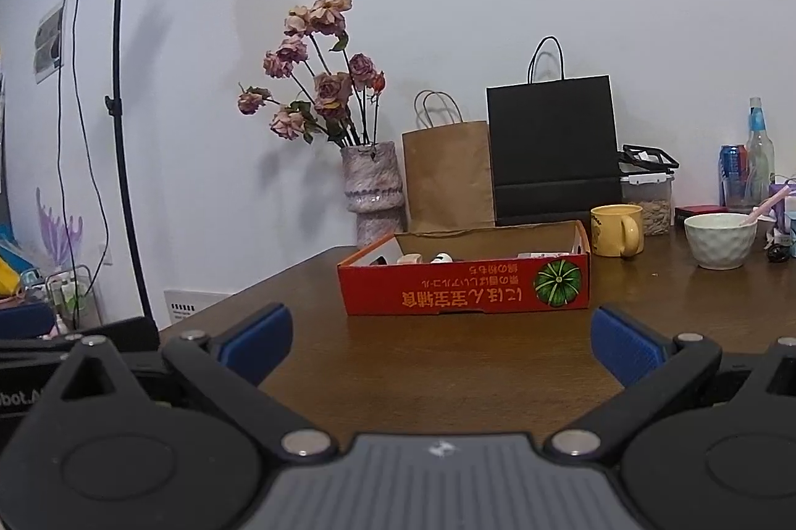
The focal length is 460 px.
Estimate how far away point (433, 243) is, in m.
0.814
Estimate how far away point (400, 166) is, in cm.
109.3
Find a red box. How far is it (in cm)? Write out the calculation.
Location: (488, 279)
Edge pixels: (340, 282), (589, 263)
Apparent size = sqrt((589 - 340)**2 + (282 - 263)**2) = 250 px
Real size ~ 32.7 cm
Depth = focal length * real size / apparent size = 460 * 32.7 / 250 = 60.2 cm
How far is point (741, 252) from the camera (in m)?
0.572
